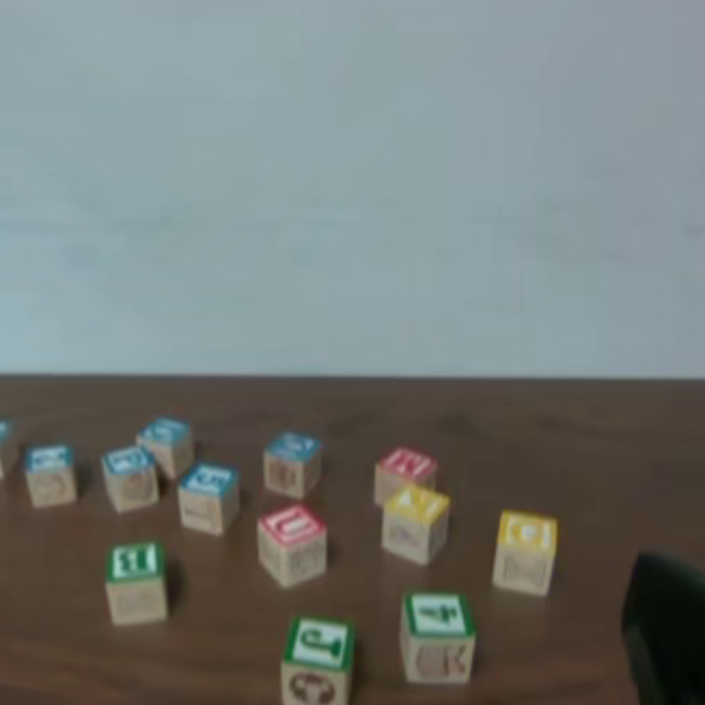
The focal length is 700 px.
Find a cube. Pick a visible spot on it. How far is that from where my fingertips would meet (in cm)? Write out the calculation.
Where the fingertips would meet: pixel (250, 632), depth ≈ 9.5 cm
Cube: pixel (318, 656), depth ≈ 31.9 cm
Forward = object depth − fingertip depth = 31.9 − 9.5 = 22.4 cm
Right of the fingertips ≈ 3.1 cm
Down from the fingertips ≈ 9.3 cm
Straight-line distance = √(forward² + right² + down²) = √(22.4² + 3.1² + 9.3²) = 24.5 cm
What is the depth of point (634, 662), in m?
0.094
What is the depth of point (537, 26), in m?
0.507
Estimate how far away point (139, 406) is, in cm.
60.2
